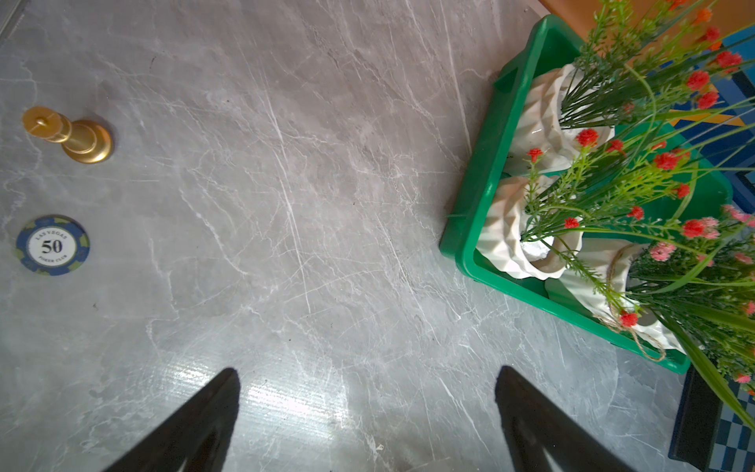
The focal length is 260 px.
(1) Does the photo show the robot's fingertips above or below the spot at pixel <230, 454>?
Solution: Above.
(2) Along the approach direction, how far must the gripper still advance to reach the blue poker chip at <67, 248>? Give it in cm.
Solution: Around 10.7 cm.
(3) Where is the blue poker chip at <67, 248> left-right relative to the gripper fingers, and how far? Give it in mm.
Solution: 223 mm to the left.
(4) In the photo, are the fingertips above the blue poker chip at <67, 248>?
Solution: No.
